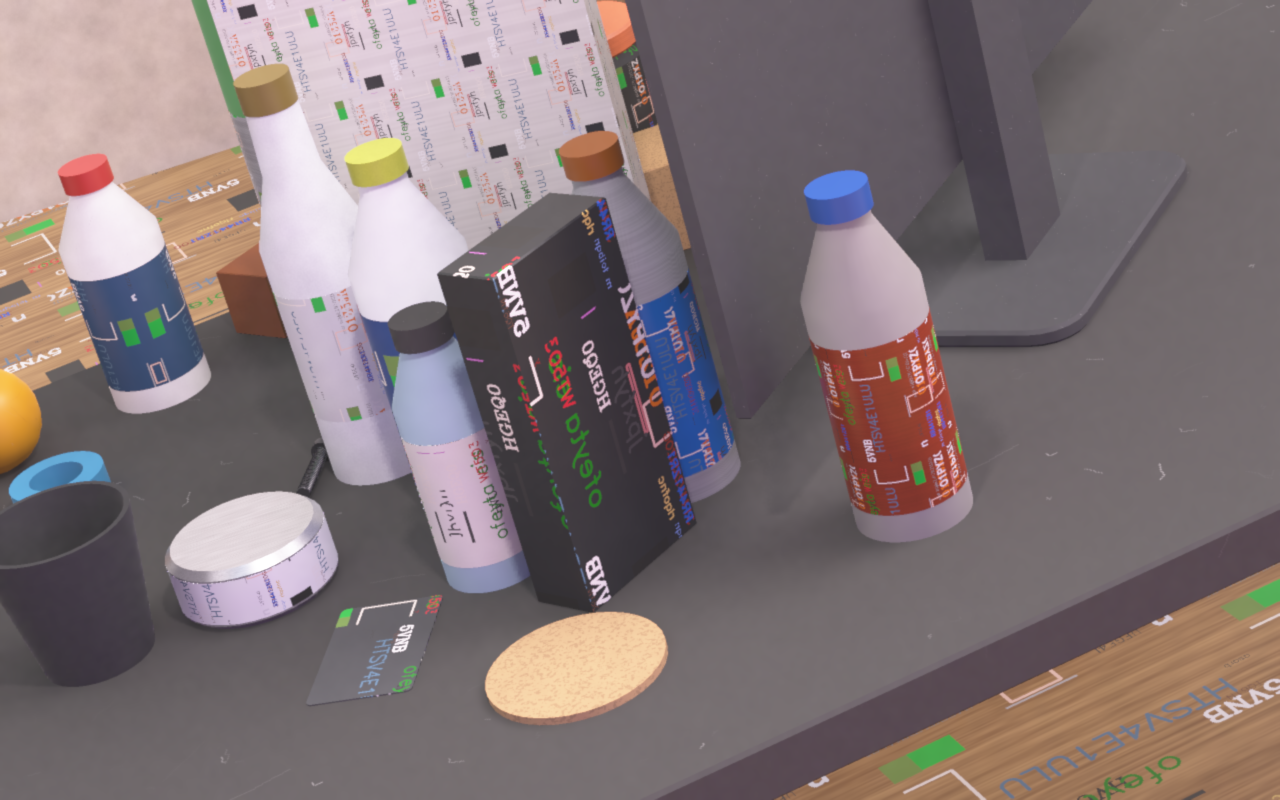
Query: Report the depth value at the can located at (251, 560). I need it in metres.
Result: 1.52 m
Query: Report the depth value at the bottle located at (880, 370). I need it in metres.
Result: 1.40 m
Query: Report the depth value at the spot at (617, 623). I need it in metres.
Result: 1.43 m
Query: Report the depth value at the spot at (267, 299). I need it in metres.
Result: 1.83 m
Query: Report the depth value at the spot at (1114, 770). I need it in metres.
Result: 2.29 m
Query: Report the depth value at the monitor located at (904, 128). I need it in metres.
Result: 1.58 m
